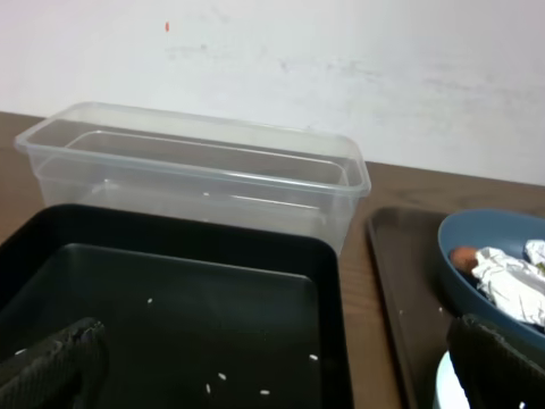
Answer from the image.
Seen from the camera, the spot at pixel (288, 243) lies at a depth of 0.346 meters.
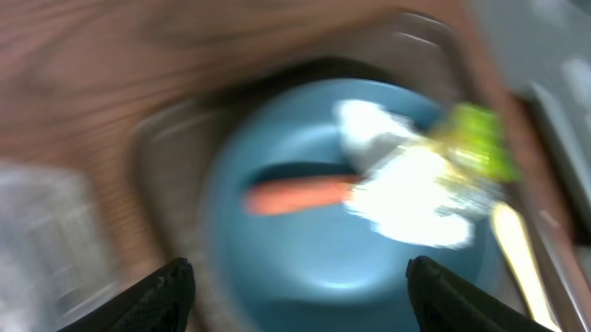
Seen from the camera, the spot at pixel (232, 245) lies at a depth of 0.242 meters.
